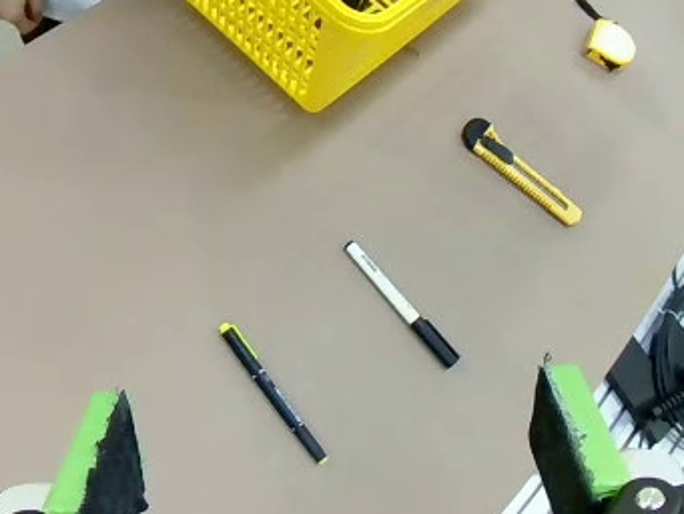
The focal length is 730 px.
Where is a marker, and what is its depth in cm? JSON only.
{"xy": [418, 324], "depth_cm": 59.3}
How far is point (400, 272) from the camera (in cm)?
62.0
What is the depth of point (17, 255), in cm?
56.7
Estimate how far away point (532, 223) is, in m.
0.667
